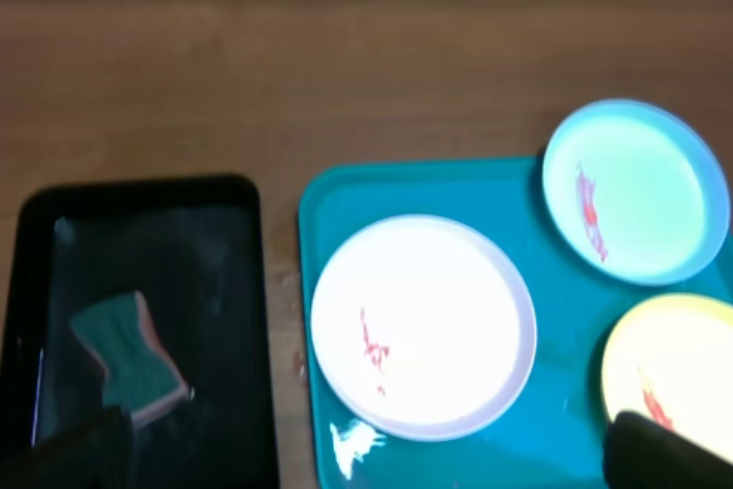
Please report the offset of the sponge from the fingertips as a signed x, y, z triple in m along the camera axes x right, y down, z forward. [-0.191, 0.016, 0.261]
